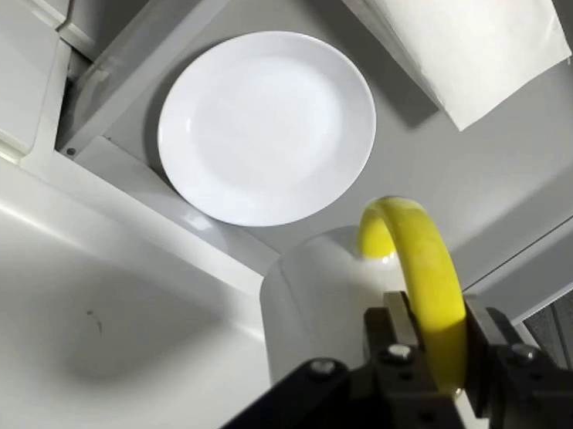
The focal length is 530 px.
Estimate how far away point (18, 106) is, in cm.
30.3
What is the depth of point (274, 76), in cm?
43.2
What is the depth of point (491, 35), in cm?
40.4
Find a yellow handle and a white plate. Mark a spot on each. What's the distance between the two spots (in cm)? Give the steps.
Yellow handle: pixel (398, 228), depth ≈ 16.5 cm
White plate: pixel (267, 119), depth ≈ 45.9 cm
Difference in the image plane ≈ 13.6 cm
Depth difference = 45.9 - 16.5 = 29.4 cm
Straight-line distance = √(difference in the image plane² + depth difference²) = √(13.6² + 29.4²) = 32.4 cm
